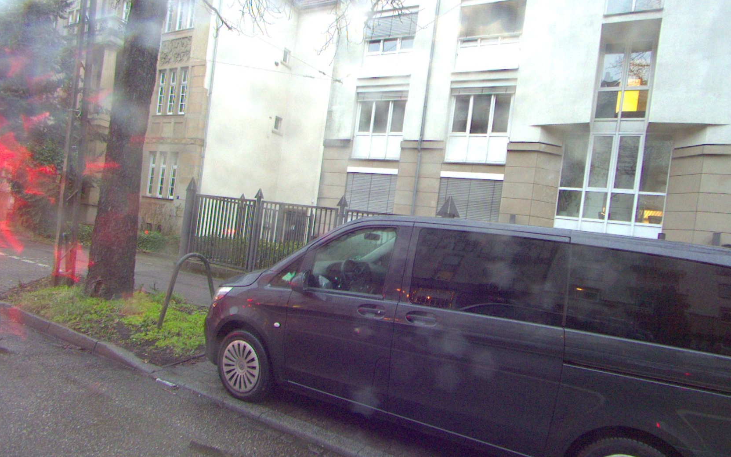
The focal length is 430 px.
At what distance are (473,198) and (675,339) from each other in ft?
39.3

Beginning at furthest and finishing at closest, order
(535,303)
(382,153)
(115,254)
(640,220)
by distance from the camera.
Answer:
(382,153), (640,220), (115,254), (535,303)

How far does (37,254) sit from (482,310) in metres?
13.0

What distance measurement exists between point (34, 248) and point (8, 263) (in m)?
3.25

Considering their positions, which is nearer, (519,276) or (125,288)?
(519,276)

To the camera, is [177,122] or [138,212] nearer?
[138,212]

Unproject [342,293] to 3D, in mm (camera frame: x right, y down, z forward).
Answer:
(-190, 528, 3640)

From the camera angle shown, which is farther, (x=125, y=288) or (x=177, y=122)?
(x=177, y=122)

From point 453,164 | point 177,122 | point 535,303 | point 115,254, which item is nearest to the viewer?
point 535,303

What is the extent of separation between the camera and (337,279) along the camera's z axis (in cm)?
396

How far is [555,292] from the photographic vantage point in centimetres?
279

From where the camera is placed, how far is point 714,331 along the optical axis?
2442mm

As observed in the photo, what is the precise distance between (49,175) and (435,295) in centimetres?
1662

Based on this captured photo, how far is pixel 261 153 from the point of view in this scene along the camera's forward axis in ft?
80.9

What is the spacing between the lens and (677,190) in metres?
11.7

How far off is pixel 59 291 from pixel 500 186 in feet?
38.2

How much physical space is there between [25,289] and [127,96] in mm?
3549

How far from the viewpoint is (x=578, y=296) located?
271 cm

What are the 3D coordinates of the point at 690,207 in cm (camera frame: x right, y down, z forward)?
(875, -55, 1135)

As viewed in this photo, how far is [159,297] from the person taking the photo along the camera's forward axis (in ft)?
23.7

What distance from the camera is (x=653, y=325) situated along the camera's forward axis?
254 cm

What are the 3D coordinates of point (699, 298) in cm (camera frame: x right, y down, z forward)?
(194, 39, 244)

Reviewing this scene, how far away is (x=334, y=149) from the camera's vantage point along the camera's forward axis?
1697 centimetres
